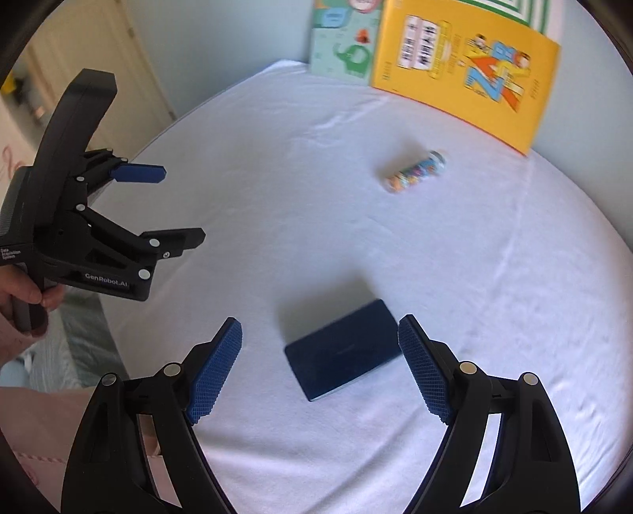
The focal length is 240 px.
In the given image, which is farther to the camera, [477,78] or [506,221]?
[477,78]

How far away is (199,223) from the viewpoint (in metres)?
0.279

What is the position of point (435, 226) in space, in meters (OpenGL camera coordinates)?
(0.124, 0.033, -0.237)

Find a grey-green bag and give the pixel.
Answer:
(75, 332)

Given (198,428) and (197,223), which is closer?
(198,428)

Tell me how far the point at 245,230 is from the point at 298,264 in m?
0.077

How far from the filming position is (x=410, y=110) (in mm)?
342

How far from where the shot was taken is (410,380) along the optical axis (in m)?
0.175

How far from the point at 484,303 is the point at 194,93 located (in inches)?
63.40

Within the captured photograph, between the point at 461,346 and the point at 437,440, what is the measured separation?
0.290ft

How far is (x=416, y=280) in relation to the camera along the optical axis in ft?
0.701

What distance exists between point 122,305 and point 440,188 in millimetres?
436

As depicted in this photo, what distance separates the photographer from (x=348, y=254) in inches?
9.22

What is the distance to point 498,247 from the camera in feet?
0.706

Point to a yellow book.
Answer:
(467, 67)

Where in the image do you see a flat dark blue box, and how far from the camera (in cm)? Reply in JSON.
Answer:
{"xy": [344, 351], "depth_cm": 17.6}

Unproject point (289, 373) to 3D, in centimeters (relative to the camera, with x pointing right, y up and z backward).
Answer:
(-2.6, -10.0, -19.0)

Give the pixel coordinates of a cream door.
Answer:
(135, 89)

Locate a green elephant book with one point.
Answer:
[344, 43]

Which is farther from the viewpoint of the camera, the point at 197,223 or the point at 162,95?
the point at 162,95

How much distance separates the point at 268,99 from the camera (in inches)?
16.29

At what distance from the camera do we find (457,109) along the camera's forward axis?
0.316 m

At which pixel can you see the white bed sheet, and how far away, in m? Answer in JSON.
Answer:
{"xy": [276, 197], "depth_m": 0.280}
